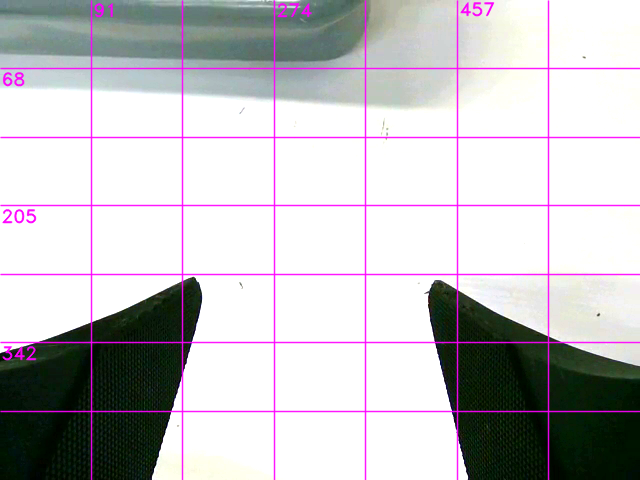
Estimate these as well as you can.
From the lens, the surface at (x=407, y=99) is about 29.6 cm away.
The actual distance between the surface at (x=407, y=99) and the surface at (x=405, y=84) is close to 1.1 cm.
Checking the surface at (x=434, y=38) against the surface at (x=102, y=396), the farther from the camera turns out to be the surface at (x=434, y=38).
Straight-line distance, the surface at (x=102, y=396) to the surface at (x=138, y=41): 31.2 cm.
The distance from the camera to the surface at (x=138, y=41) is 31.0 cm.
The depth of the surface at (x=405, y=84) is 29.5 cm.
